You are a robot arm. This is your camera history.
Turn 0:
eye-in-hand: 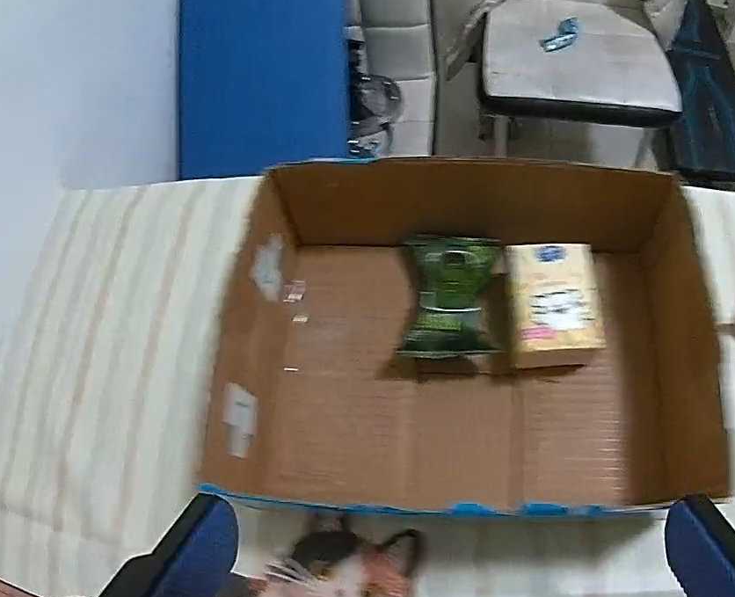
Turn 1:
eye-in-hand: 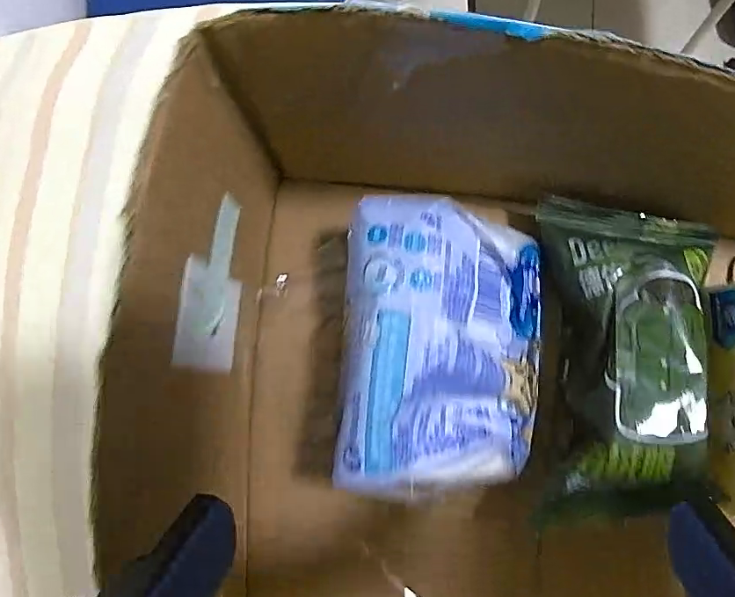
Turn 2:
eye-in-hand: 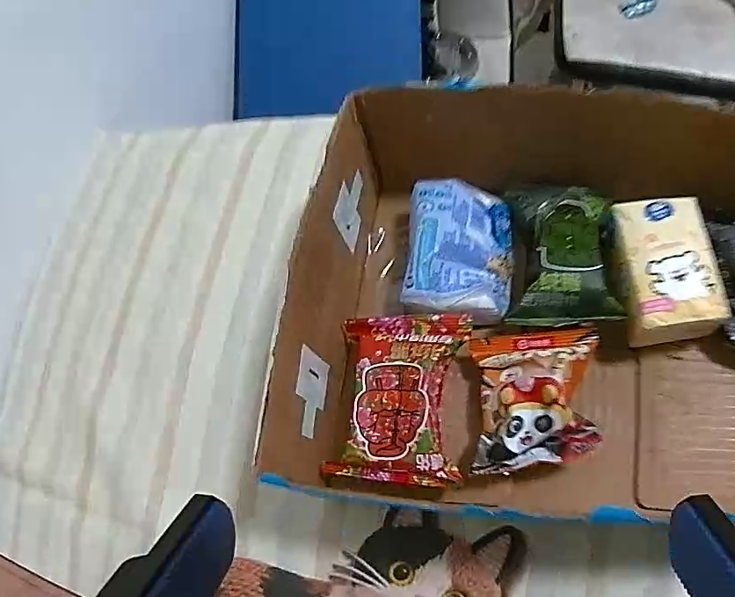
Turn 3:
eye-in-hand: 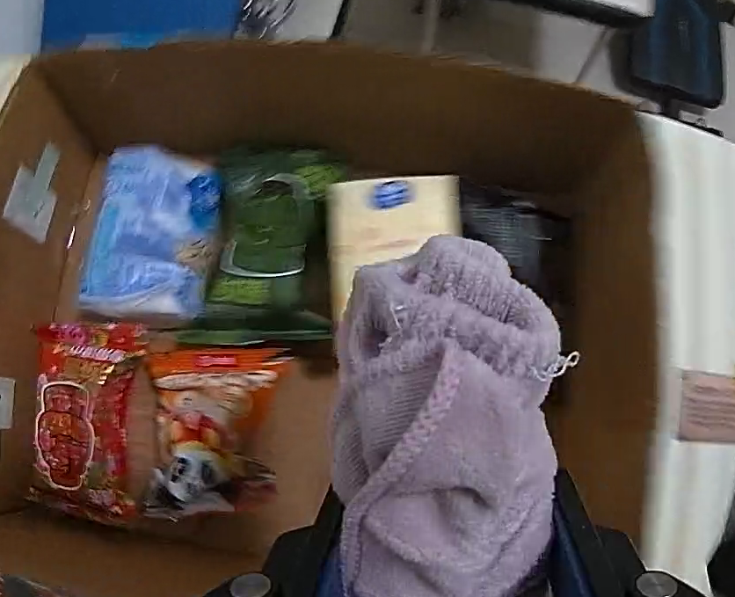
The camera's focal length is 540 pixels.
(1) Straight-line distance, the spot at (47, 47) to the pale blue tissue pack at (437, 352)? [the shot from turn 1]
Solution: My estimate is 271 millimeters.
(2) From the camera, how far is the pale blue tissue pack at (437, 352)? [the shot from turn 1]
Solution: The camera is 163 millimeters from the pale blue tissue pack at (437, 352).
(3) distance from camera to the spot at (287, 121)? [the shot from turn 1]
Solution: About 163 millimeters from the camera.
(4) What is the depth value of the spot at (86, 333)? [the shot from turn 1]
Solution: About 222 millimeters.
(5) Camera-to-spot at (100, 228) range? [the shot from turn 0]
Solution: The depth is 572 millimeters.
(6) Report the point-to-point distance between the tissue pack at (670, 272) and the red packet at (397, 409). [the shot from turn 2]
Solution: I'd say 192 millimeters.
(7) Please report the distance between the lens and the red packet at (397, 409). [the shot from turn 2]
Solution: Roughly 315 millimeters from the viewpoint.
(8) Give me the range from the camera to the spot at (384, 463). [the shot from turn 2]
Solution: About 307 millimeters.
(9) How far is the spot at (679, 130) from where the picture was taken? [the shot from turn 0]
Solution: It's 1270 millimeters away.
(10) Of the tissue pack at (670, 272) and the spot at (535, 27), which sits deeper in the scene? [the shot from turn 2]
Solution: That would be the spot at (535, 27).
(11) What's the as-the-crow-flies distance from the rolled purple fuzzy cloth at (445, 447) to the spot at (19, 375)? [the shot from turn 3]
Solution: Roughly 272 millimeters.
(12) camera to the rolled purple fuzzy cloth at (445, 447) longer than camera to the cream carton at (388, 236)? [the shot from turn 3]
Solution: no
